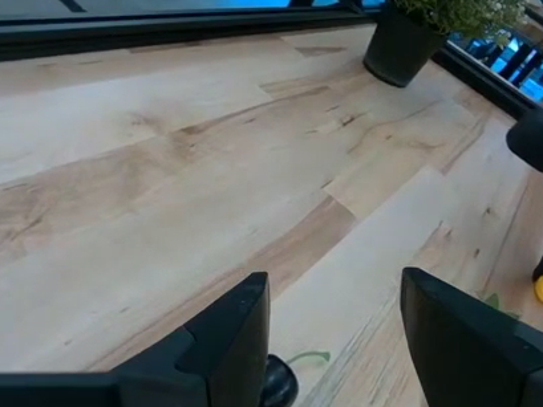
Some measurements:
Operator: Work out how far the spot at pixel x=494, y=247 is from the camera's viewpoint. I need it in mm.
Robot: 359
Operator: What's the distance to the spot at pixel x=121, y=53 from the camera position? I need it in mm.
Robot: 343
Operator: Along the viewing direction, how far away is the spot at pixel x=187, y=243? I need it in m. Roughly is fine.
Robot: 0.24
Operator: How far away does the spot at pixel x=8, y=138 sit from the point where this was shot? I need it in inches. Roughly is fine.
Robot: 10
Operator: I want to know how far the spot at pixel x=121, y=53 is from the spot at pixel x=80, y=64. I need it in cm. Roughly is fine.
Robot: 4
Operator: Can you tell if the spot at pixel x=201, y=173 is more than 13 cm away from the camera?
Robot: yes
